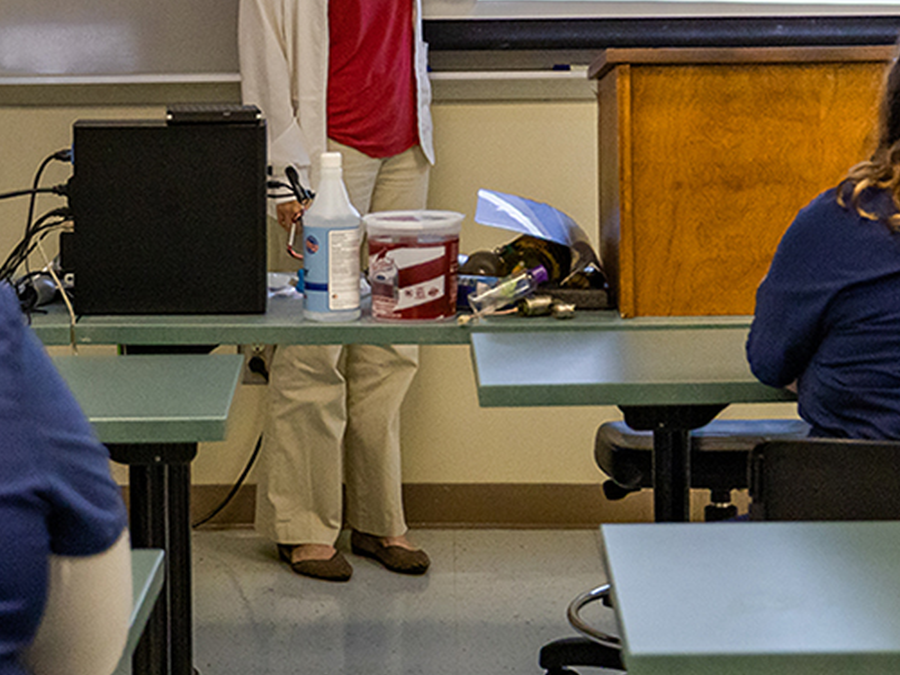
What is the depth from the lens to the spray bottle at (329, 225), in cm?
203.9
